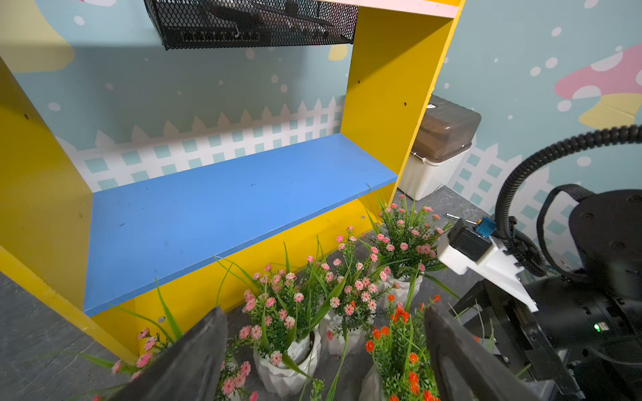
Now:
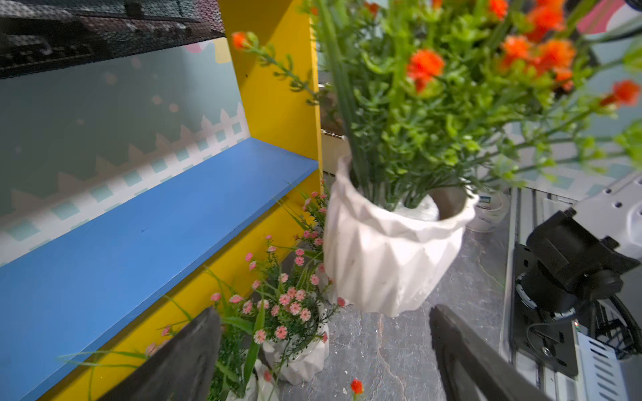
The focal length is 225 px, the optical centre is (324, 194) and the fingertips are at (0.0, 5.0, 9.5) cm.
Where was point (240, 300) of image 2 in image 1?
[327, 268]
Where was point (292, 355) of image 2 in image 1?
[348, 329]
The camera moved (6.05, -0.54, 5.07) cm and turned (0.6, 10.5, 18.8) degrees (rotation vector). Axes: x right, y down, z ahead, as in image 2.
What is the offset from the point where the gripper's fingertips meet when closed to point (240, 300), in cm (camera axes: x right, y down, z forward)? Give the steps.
Same point in image 1: (327, 268)
Lens distortion: small
Without the rotation = (327, 268) rotated by (-0.6, -10.5, -18.8) degrees = (311, 273)
Disparity in x = 311 - 240 = 71 px
Pixels from centre = 311 - 324 = -13 px
Depth = (focal length * move right - pixels from centre * move ahead) / disparity = (225 * 6.05 - (-13) * 5.07) / 71 = (1361.25 - (-65.91)) / 71 = 1427.16 / 71 = 20.1 cm
Right of the camera ≈ -7.5 cm
Down from the camera ≈ 8.9 cm
From the fingertips = (right, down, depth) - fingertips = (-7.5, 8.9, 20.1) - (0.0, 5.0, 9.5) = (-7.5, 3.9, 10.6) cm
Would closing now pinch that exact spot? no
